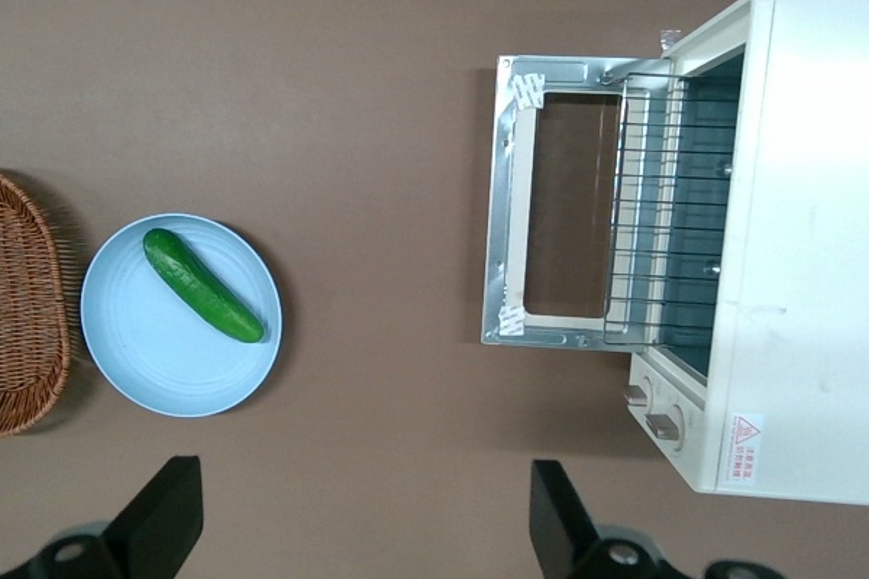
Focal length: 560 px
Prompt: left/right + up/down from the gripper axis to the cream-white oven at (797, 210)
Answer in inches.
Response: 10.7 in to the right, 2.5 in up

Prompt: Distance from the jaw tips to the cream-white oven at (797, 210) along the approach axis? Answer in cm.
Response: 23.3 cm

